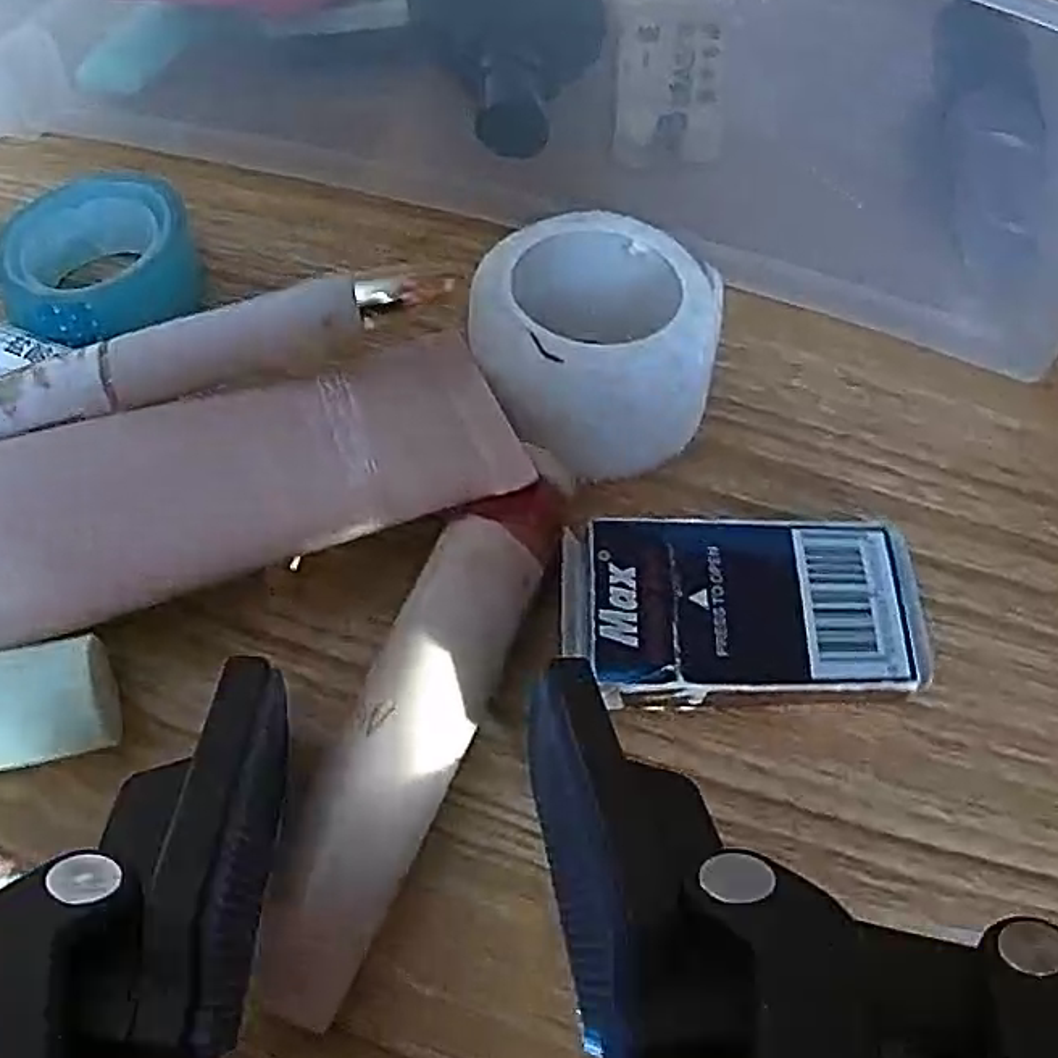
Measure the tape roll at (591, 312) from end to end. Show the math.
Actual size ≈ 3.7 cm
Edges: (468, 326), (713, 366)
Size in pixels = √((713 − 468)² + (366 − 326)²) = 248 px
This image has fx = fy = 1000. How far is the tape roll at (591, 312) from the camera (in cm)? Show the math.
Depth = focal length × actual size / size in pixels = 1000 × 3.7 / 248 = 14.9 cm
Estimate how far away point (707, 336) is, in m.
0.142
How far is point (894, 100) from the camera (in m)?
0.132
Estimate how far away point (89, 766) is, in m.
0.128
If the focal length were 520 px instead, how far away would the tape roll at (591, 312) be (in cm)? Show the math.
Depth = focal length × actual size / size in pixels = 520 × 3.7 / 248 = 7.8 cm
